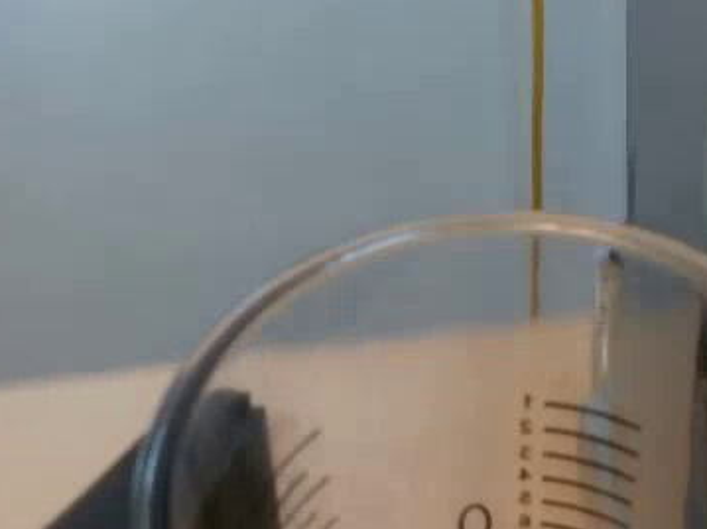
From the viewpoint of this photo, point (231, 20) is 1036mm away.
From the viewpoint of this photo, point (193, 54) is 1049mm away.
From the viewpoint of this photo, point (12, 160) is 1091mm away.
